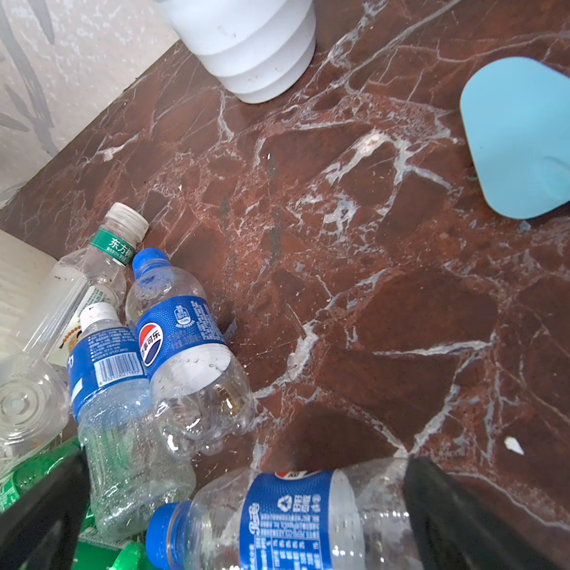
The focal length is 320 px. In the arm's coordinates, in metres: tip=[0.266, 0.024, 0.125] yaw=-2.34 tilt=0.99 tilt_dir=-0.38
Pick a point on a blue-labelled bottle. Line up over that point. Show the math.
Blue-labelled bottle: pixel (290, 518)
Going straight down, the gripper lands at: (339, 454)
Error right in the picture ≈ -0.009 m
Error up in the picture ≈ -0.021 m
Picture right, in the arm's axes = (cos(yaw), sin(yaw)) = (cos(-2.34), sin(-2.34)) = (-0.696, -0.718)
Picture up, in the arm's axes = (-sin(yaw), cos(yaw)) = (0.718, -0.696)
Move = error right * picture right + error up * picture up = -0.009 * (-0.696, -0.718) + (-0.021) * (0.718, -0.696) = (-0.009, 0.021) m
Goal = tip + move = (0.266, 0.024) + (-0.009, 0.021) = (0.257, 0.045) m
Distance to move = sqrt((-0.009)^2 + 0.021^2) = 0.023 m
Already lined up (within 0.02 m)? 0.023 >= 0.02, so no
